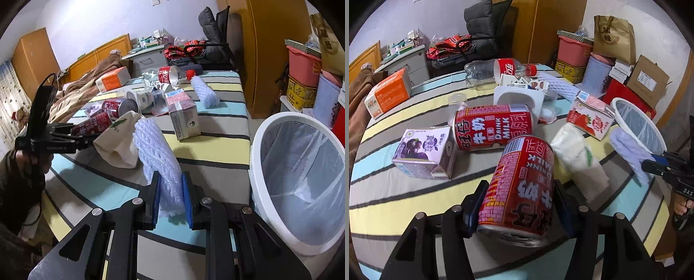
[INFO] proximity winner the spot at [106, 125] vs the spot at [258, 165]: The spot at [258, 165].
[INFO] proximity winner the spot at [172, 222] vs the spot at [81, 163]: The spot at [172, 222].
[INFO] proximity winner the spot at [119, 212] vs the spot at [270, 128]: The spot at [119, 212].
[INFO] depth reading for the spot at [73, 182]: 19cm.
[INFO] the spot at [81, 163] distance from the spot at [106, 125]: 9cm.
